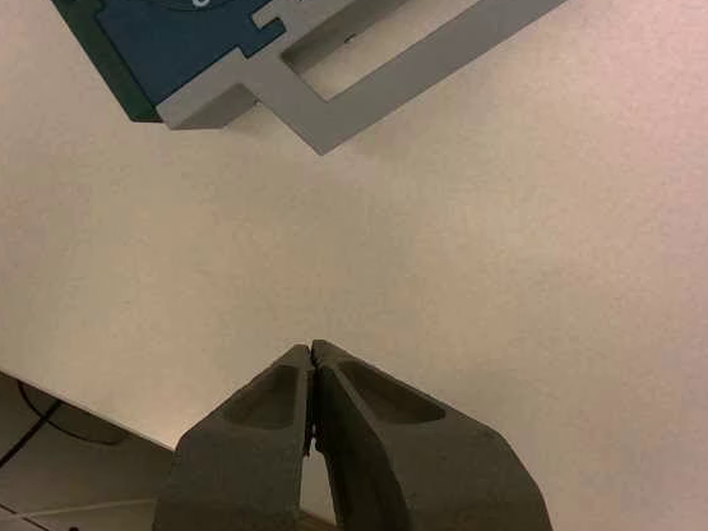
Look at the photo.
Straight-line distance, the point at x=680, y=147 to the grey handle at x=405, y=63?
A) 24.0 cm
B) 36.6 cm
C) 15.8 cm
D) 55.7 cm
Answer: C
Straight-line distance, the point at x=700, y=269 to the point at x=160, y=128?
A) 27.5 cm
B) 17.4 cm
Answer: A
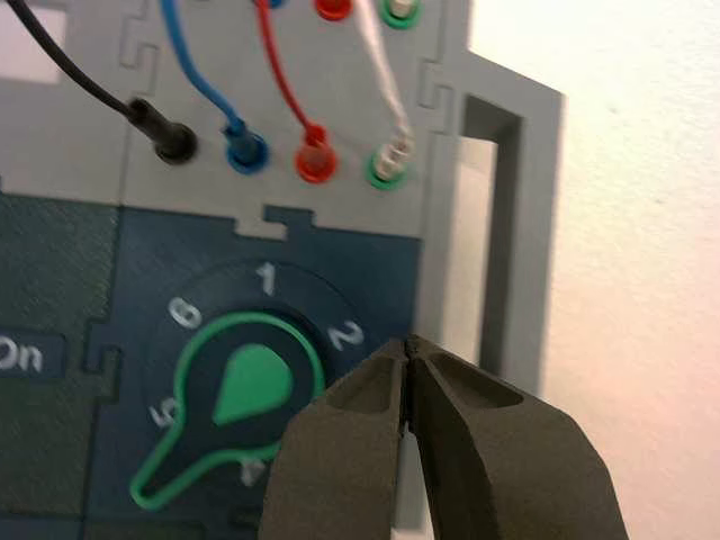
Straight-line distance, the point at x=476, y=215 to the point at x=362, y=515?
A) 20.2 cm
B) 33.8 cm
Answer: A
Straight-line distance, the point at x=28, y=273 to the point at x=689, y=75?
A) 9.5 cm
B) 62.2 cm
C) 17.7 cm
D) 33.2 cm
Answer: D
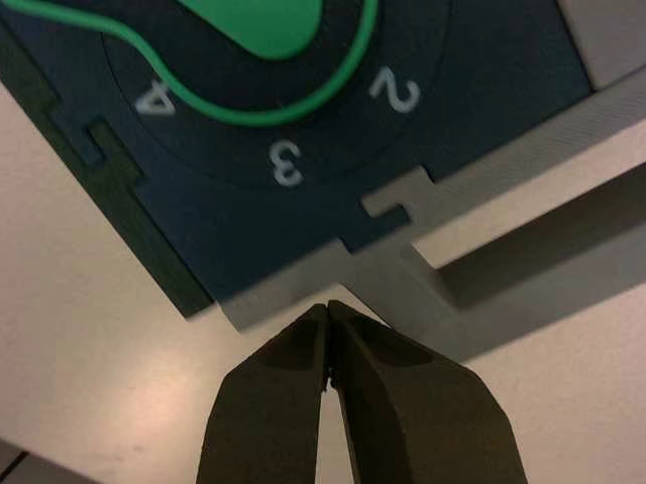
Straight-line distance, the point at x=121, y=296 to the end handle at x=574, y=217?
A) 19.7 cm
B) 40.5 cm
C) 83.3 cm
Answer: A
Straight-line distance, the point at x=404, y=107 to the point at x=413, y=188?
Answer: 1.9 cm
